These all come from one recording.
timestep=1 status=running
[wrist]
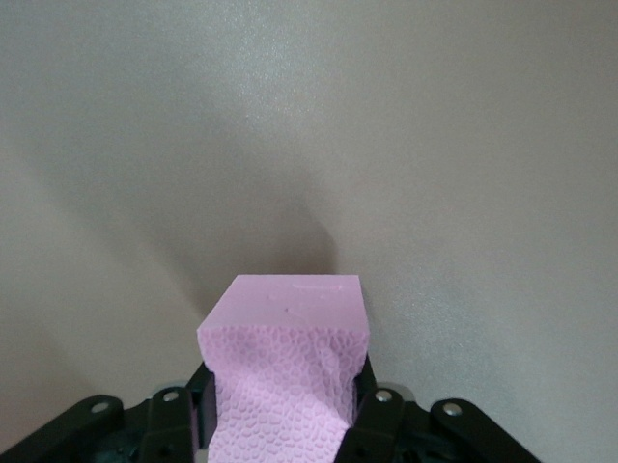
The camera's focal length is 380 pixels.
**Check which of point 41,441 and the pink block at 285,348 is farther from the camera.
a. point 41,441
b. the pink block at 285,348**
b

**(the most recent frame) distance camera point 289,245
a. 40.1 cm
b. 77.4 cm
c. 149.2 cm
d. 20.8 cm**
d

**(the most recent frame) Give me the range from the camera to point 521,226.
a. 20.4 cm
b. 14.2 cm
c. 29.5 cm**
a

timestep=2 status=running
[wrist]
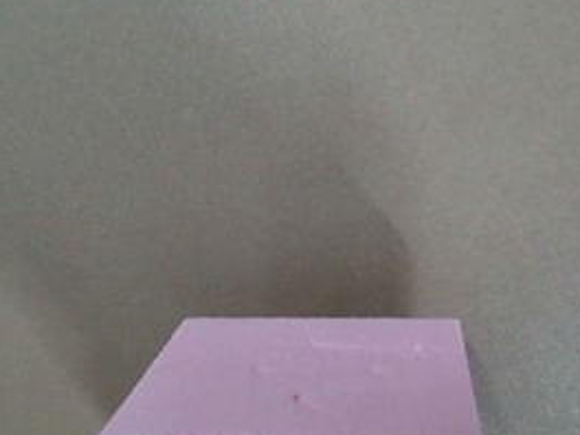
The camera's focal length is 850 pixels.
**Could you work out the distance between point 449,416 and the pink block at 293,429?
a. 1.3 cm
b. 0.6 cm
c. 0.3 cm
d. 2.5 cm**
d

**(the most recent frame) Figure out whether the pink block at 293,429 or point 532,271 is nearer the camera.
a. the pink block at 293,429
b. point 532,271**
a

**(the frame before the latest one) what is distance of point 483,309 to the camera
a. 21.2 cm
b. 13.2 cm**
a

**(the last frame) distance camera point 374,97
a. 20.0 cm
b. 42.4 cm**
a

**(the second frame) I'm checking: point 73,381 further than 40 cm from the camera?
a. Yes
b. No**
b

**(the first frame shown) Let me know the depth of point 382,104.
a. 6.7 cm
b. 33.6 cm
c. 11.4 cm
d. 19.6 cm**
d

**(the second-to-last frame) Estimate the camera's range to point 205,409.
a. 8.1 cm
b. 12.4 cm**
b

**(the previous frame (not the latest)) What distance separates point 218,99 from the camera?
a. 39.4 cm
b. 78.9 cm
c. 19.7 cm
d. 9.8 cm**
c

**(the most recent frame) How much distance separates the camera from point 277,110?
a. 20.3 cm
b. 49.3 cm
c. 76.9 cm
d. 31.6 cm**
a

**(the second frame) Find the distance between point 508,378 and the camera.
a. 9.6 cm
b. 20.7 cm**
b

